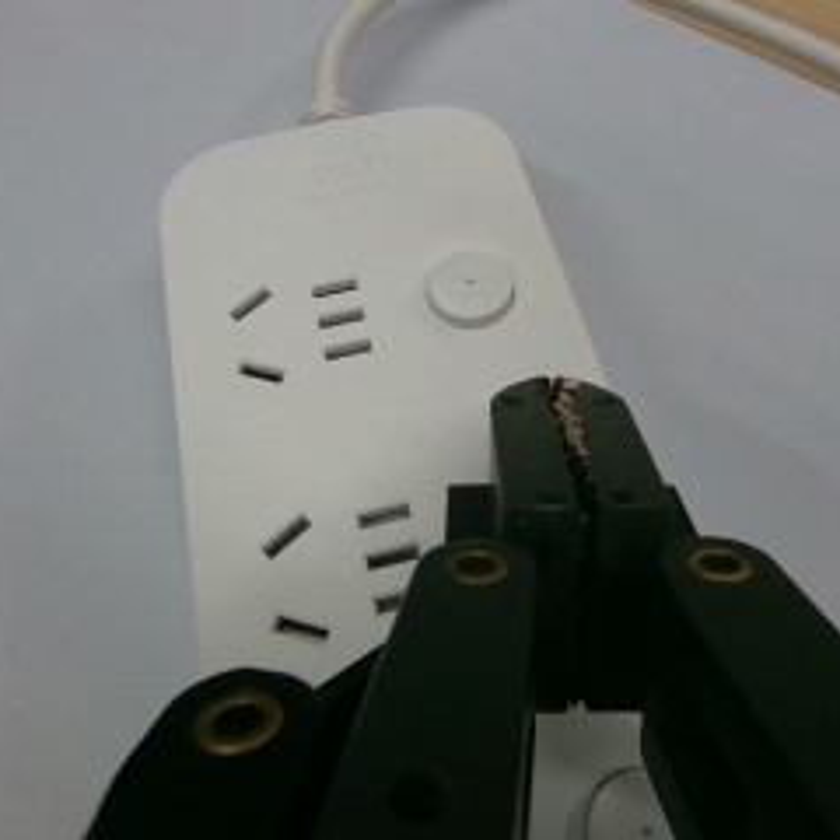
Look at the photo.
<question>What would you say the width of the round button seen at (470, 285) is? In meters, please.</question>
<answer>0.014</answer>
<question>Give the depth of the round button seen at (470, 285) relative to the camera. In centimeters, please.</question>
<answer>12.7</answer>
